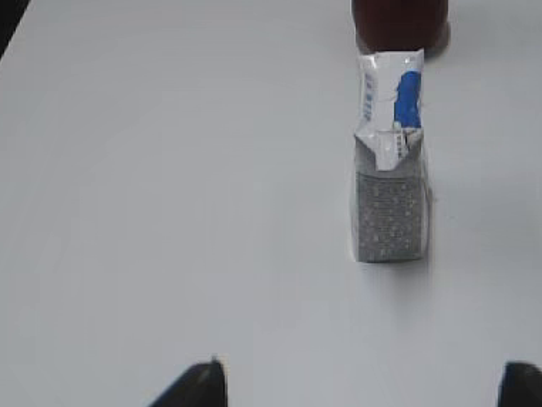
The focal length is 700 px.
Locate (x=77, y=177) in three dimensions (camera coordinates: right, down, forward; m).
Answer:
(-0.113, -0.015, 0.429)

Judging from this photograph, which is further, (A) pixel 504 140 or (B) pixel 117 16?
(B) pixel 117 16

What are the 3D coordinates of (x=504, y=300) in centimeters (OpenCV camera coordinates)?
(11.4, 4.8, 33.2)

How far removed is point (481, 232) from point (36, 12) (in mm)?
381

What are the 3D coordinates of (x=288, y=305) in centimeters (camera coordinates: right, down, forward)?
(0.8, 5.1, 34.7)

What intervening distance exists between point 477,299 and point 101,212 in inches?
8.36

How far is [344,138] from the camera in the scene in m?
0.425

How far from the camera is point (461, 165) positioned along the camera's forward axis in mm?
396

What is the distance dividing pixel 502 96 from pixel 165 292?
0.240 meters

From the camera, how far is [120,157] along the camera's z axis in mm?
438

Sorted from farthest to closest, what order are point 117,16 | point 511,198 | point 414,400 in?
point 117,16 → point 511,198 → point 414,400

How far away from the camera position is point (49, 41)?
1.740 feet

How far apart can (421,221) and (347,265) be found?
48mm

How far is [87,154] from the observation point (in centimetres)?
44.3

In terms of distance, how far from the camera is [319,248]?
1.208 feet

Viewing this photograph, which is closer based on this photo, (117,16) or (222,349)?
(222,349)

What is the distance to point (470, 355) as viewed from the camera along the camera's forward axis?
0.315m

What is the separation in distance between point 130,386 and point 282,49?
0.265 meters

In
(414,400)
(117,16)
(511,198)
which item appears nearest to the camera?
(414,400)

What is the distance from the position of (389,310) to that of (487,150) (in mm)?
126

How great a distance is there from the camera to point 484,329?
1.060ft

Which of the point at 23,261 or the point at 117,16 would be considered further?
the point at 117,16

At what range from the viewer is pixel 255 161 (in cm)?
42.1
